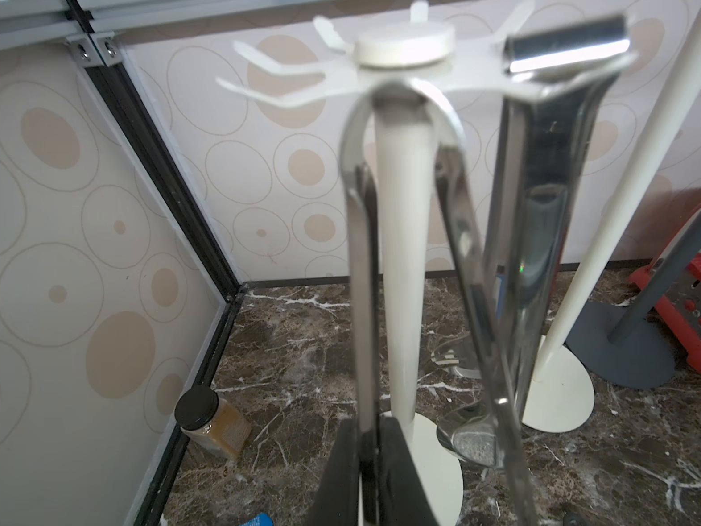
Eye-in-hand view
Along where the gripper points, the separation between its tips and the spice jar at 212,425 is 16.1 cm.
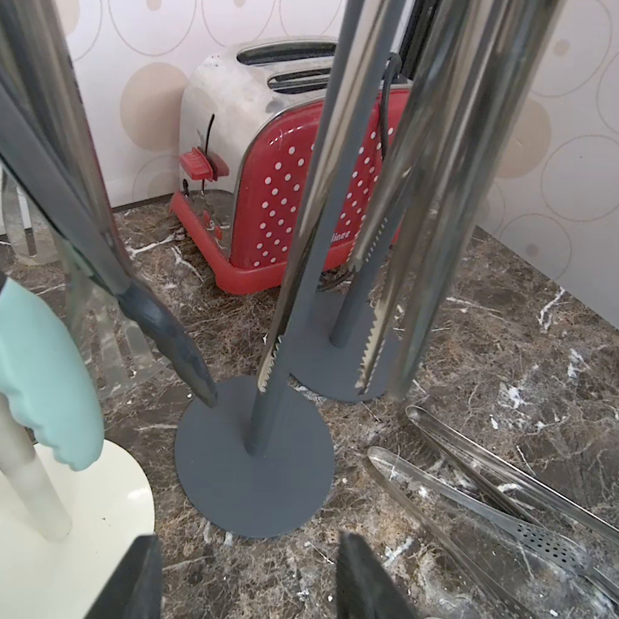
Along where the gripper points, the separation between its tips and the round rack bases at 256,465 is 20.4 cm.
